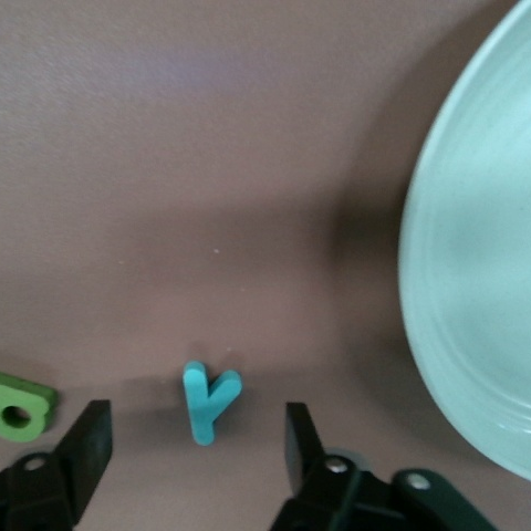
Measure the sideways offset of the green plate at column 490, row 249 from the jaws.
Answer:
Right by 10.9 cm.
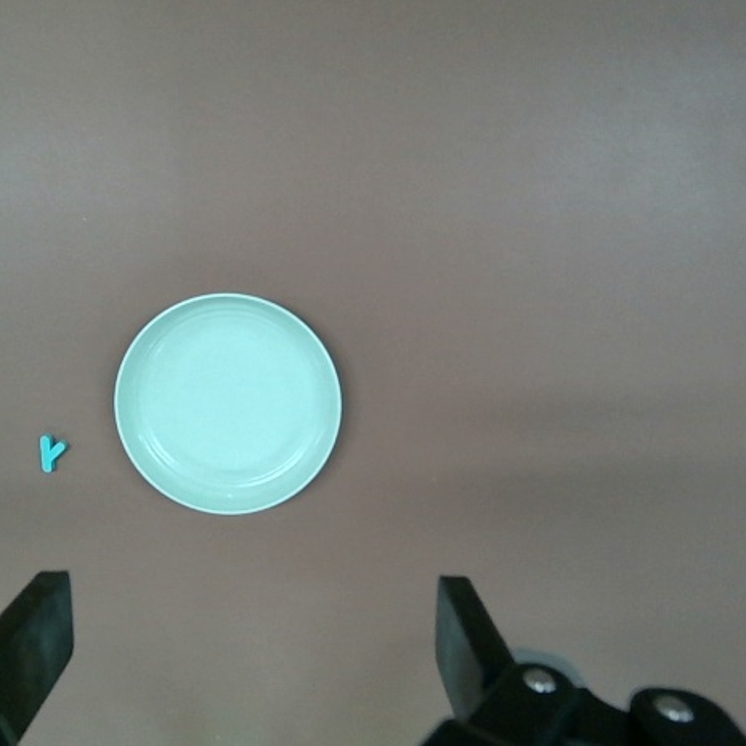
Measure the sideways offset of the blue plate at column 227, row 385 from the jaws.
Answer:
Left by 5.2 cm.
